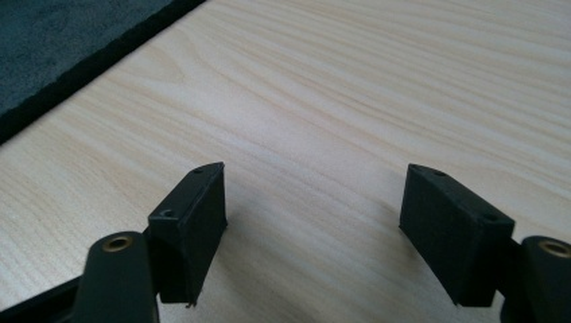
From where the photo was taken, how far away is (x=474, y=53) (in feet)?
0.50

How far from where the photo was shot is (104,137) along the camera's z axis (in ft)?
0.41

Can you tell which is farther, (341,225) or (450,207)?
(341,225)

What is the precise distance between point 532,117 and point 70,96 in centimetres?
21.5

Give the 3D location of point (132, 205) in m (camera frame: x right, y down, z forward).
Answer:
(-0.058, 0.017, 0.110)

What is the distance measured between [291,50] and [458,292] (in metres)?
0.13

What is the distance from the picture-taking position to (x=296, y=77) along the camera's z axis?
0.14 m

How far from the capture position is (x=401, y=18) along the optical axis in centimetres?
16.8

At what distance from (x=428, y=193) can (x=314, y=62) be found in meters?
0.10

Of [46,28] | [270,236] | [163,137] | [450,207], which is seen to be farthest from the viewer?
[46,28]

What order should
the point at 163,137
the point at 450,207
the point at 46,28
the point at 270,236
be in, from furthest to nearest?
the point at 46,28 → the point at 163,137 → the point at 270,236 → the point at 450,207

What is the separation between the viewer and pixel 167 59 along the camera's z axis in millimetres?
151

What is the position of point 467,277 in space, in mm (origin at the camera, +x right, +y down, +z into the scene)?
(40, 25, 63)

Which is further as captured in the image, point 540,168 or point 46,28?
point 46,28

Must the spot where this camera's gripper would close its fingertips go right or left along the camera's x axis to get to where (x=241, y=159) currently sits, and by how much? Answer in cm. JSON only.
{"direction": "left", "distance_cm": 2.7}

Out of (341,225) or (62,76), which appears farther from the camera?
(62,76)

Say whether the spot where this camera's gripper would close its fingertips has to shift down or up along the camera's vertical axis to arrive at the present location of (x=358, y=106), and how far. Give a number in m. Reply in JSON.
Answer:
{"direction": "up", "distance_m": 0.032}

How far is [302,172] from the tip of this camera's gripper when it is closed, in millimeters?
5

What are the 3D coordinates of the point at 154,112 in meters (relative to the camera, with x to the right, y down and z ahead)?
(-0.060, -0.022, 0.133)

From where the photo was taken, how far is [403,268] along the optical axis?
0.10 m

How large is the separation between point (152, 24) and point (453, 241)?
0.585 ft

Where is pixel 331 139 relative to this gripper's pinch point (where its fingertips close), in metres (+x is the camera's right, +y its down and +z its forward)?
(0.011, -0.016, 0.013)

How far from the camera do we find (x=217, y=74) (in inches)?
5.73

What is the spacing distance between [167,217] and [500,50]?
181mm

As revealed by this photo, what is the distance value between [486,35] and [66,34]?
23.0cm

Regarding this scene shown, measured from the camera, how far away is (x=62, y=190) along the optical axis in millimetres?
113

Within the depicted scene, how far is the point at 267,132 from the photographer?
5.01 inches
